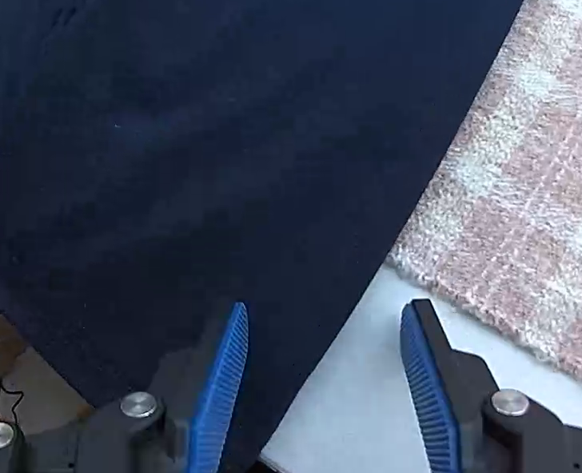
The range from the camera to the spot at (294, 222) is 13 centimetres.
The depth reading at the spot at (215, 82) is 14 centimetres.
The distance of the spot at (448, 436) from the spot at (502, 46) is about 11 centimetres.
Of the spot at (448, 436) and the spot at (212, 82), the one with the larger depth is the spot at (212, 82).
